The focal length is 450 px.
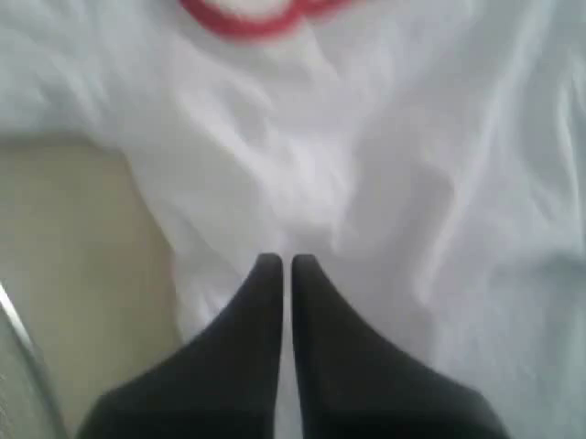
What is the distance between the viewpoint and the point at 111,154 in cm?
23.0

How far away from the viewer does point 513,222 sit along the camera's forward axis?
0.286m

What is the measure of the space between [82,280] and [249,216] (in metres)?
0.089

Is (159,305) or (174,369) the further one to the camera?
(159,305)

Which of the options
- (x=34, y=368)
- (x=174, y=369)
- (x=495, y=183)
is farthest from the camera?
(x=495, y=183)

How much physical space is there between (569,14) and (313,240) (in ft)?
0.753

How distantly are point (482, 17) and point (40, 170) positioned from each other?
26.8 centimetres

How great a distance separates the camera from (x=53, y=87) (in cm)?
22.3

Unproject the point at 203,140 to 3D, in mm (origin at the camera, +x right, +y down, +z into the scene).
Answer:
(-47, -31, 240)

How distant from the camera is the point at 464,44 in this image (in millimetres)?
279

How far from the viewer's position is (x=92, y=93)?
228mm

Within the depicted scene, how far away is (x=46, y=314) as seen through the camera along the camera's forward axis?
0.220 m

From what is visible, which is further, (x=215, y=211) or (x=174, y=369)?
(x=215, y=211)

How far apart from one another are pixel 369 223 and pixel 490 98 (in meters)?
0.111

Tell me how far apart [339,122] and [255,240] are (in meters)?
0.083

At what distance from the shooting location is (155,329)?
0.233m

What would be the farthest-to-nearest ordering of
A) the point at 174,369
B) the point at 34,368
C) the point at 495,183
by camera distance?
the point at 495,183 > the point at 34,368 > the point at 174,369

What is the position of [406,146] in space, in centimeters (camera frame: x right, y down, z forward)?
(6.9, -3.1, 26.9)

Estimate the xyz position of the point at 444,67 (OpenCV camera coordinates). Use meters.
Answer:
(0.093, -0.080, 0.275)

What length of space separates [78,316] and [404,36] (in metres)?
0.235

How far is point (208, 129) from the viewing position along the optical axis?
0.240 metres

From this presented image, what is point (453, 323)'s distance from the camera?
0.903ft

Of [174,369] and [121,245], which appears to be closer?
[174,369]
